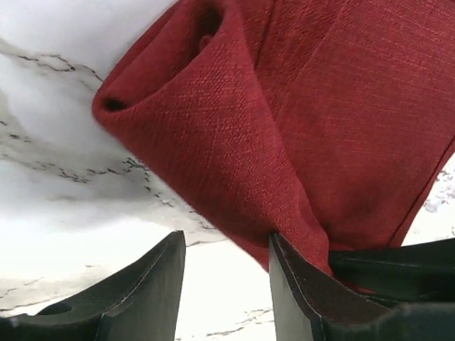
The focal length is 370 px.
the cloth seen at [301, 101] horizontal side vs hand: right
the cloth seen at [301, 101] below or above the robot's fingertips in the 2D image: above
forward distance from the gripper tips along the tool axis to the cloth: 5.7 cm
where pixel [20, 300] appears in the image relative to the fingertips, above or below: below
